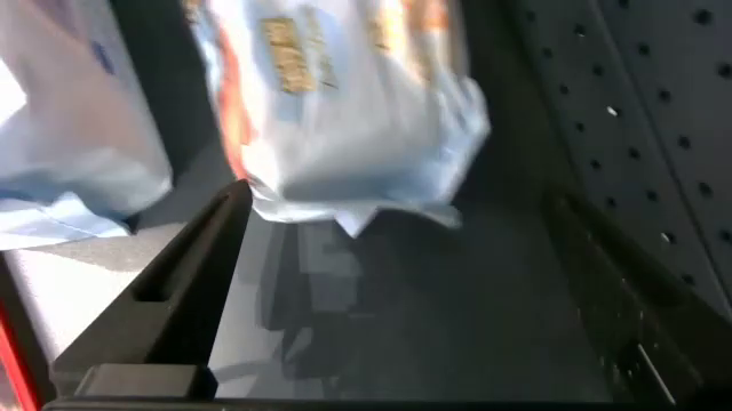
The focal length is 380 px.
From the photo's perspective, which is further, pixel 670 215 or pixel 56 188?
pixel 670 215

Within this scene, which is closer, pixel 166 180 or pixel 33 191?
pixel 33 191

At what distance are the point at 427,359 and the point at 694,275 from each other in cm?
15.1

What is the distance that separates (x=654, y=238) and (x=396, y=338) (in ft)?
0.516

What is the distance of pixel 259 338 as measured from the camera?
0.183 m

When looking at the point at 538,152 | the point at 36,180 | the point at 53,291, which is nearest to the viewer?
the point at 36,180

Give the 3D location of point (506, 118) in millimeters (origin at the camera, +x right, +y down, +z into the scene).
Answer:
(85, -53, 226)

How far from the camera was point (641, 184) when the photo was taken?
20.9 centimetres

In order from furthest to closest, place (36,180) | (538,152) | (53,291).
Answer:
(538,152) → (53,291) → (36,180)

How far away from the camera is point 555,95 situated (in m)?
0.230

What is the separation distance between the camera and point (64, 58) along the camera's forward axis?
0.095 m

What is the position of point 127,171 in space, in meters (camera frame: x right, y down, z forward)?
(-0.085, -0.013, 0.135)

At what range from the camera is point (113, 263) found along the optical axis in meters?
0.168

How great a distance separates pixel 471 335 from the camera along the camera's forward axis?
208 millimetres

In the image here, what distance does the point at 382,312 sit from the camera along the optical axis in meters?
0.198

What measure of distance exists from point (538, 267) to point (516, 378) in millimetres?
64

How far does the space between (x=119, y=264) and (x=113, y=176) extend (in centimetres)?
5.7

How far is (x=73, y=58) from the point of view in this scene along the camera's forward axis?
9.8 cm

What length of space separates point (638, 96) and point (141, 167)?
9.33 inches

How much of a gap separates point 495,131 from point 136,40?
196 mm

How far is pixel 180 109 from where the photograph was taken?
181 millimetres

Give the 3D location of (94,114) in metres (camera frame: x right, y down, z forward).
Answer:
(-0.077, -0.026, 0.106)

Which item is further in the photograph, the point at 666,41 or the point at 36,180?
the point at 666,41
